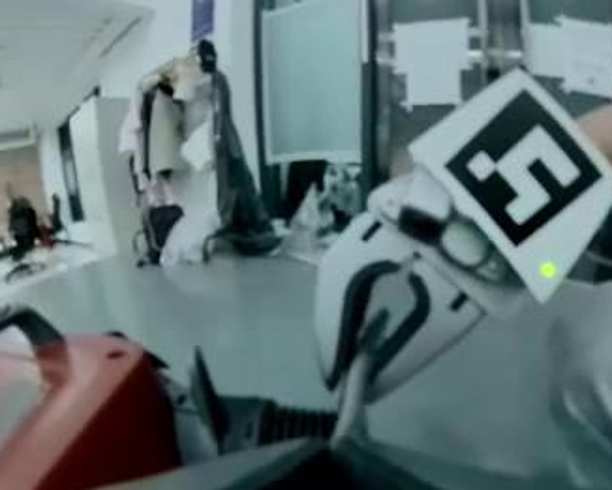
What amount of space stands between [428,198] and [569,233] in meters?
0.068

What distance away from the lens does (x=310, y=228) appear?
1.668 m

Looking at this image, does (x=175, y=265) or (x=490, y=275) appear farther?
(x=175, y=265)

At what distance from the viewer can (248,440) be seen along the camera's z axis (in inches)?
5.45

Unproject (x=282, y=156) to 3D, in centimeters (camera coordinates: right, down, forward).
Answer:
(-18.0, -67.7, 217.6)

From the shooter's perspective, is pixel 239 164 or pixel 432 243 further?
pixel 239 164

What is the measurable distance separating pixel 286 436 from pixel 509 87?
224 mm

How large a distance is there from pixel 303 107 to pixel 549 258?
2162 millimetres

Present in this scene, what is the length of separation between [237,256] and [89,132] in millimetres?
2101

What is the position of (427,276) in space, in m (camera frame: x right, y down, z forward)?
(0.071, 0.017, 0.157)

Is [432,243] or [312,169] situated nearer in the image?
[432,243]

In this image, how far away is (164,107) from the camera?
6.358ft

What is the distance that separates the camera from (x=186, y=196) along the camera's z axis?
2.019m

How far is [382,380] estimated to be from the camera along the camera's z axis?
15.9 centimetres

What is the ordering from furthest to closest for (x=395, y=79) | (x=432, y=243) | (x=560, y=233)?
(x=395, y=79), (x=432, y=243), (x=560, y=233)

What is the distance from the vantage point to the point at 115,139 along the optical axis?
2.409 m

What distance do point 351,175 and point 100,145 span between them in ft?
7.384

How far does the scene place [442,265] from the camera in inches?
5.98

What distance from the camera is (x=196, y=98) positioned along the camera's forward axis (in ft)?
6.333

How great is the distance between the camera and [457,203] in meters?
0.123

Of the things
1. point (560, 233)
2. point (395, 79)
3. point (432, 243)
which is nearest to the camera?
point (560, 233)

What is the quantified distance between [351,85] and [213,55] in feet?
3.082

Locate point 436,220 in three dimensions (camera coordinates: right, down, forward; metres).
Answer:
(0.064, -0.014, 0.134)
